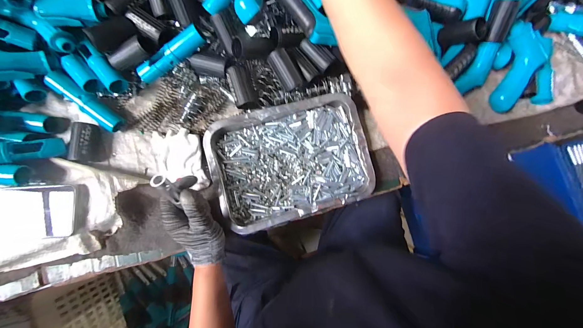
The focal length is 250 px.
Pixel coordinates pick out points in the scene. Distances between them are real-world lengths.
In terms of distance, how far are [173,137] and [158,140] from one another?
31 millimetres

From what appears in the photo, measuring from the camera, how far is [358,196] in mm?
423

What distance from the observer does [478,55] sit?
17.28 inches

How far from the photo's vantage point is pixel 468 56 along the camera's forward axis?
0.42 m

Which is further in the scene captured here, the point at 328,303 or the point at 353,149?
the point at 353,149

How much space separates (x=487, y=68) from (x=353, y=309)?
466 mm

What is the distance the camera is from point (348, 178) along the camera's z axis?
0.43 metres

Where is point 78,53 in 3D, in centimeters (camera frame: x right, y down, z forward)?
(-34.6, -17.9, 40.5)

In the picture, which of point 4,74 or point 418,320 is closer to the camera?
point 418,320

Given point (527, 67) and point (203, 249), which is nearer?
point (203, 249)

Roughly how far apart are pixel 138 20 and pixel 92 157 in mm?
236

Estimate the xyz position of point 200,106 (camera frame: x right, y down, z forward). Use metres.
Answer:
(-0.157, -0.100, 0.433)

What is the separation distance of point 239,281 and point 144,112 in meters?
0.44

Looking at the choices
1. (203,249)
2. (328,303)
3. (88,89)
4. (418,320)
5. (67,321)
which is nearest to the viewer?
(418,320)

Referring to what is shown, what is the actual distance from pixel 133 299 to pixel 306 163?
1.09m

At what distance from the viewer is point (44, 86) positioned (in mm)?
415

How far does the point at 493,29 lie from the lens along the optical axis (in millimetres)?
418

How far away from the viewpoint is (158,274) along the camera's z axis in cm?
106.6

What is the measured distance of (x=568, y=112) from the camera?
497mm

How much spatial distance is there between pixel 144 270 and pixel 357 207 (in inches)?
38.89

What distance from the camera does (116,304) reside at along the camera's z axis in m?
1.08

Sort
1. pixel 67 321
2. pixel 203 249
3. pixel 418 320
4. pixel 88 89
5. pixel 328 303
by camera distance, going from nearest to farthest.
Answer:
pixel 418 320
pixel 328 303
pixel 203 249
pixel 88 89
pixel 67 321

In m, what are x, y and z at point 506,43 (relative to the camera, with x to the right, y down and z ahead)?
(0.386, -0.215, 0.448)
